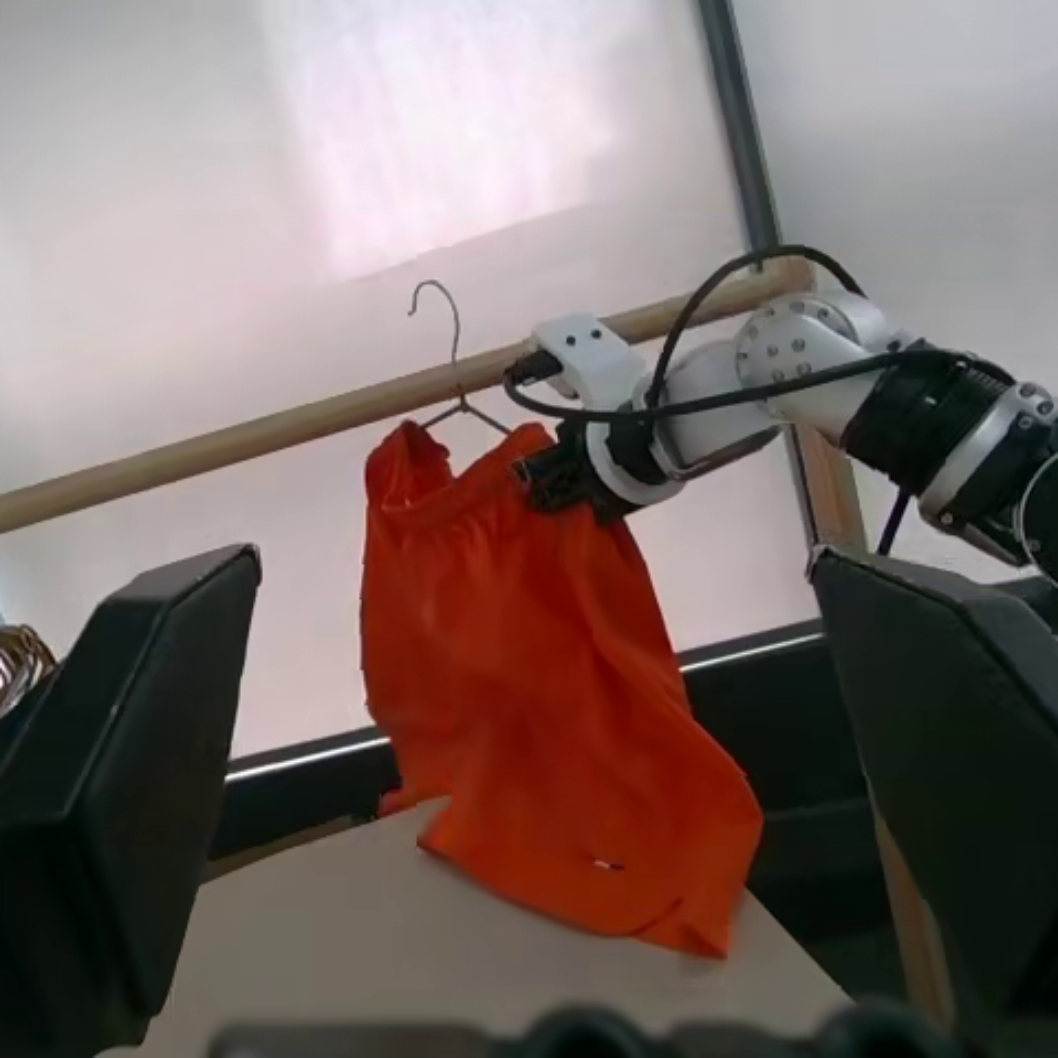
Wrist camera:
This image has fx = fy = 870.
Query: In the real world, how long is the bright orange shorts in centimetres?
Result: 38.0 cm.
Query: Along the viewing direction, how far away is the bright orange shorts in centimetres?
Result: 57.6 cm.
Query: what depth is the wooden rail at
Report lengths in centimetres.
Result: 63.4 cm.
